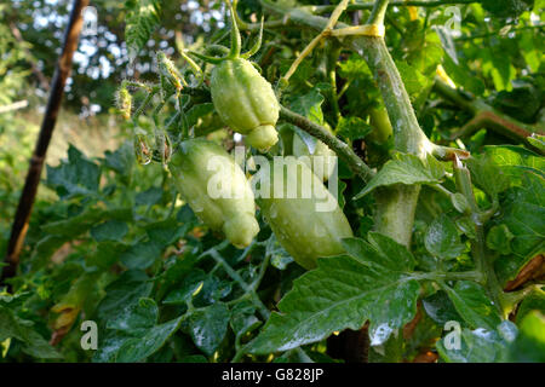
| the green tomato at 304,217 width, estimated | 4.2 cm. |
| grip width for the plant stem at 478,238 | 0.7 cm. |
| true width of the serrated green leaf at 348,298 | 5.4 cm. |
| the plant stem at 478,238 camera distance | 41.4 cm. |
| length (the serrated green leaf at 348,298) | 9.9 cm. |
